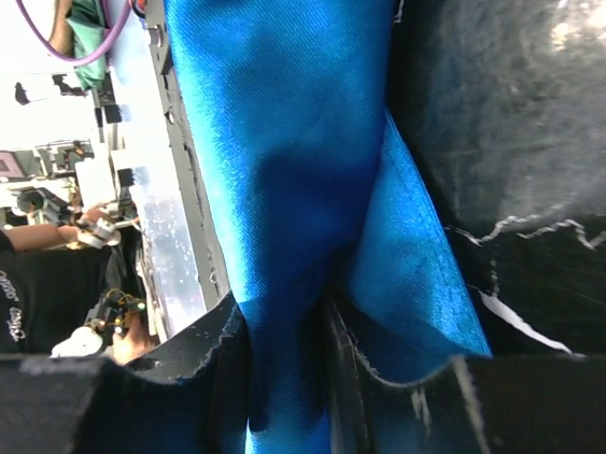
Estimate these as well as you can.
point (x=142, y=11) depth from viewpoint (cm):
30.9
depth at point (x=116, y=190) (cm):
87.5
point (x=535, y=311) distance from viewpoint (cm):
8.0
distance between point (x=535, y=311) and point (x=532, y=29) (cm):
5.0
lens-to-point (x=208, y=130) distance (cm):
9.4
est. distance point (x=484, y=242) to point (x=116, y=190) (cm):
90.1
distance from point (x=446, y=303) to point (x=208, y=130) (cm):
6.6
